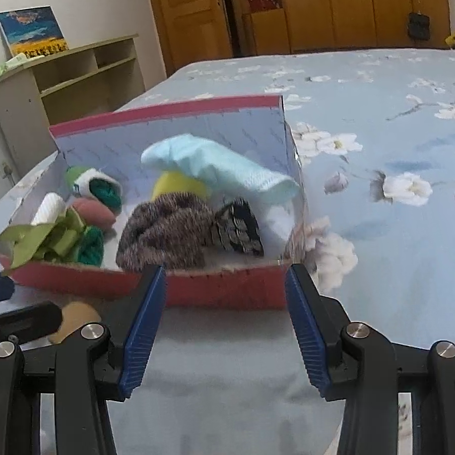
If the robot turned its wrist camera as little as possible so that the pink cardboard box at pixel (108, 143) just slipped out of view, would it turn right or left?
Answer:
right
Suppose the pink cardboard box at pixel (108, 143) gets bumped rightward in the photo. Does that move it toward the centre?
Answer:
yes
